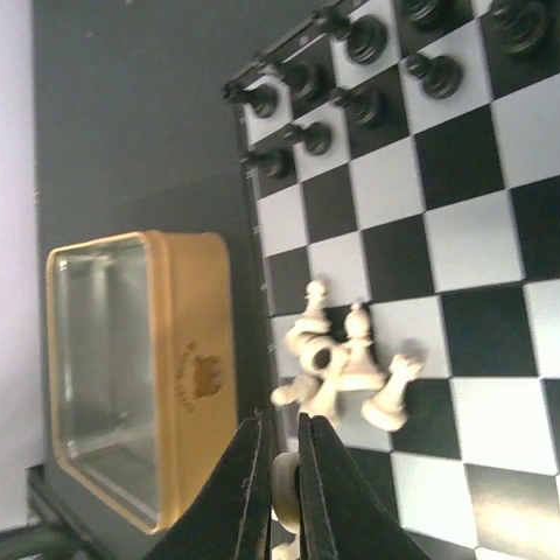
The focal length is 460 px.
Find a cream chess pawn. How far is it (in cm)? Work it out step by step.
Pixel: (384, 411)
Edges: (377, 426), (410, 360)
Apparent span = √((410 − 377)² + (426 − 360)²) = 74 px
Real span ≈ 2.9 cm
Distance from the camera = focal length × real span / apparent span = 460 × 2.9 / 74 = 18.0 cm
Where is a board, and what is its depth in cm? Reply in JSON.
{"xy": [482, 218], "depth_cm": 16.2}
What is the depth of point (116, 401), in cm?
42.3
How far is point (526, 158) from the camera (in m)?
0.151
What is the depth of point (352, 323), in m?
0.196
